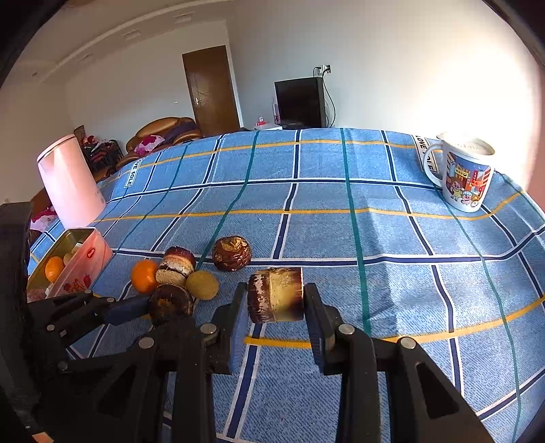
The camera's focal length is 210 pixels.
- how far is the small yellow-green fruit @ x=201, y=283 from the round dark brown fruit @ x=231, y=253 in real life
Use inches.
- About 1.6 in, straight-line.
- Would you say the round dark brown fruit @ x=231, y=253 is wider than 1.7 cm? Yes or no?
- Yes
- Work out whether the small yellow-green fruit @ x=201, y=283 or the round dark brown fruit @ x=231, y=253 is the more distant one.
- the round dark brown fruit
